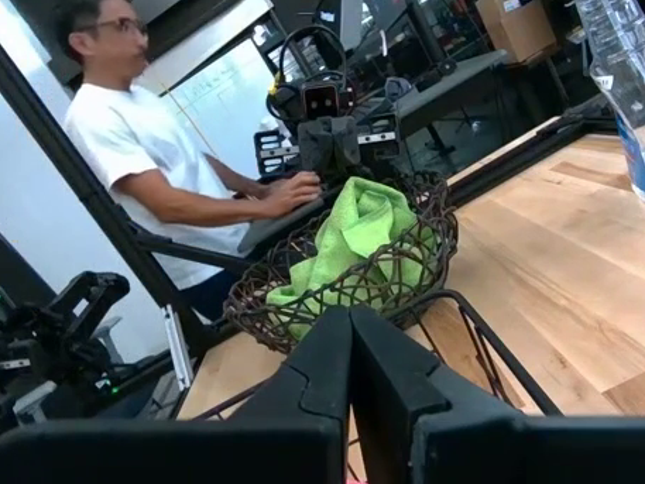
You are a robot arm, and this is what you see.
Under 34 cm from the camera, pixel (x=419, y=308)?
no
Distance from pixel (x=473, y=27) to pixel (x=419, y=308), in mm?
Somewhere around 2590 mm.
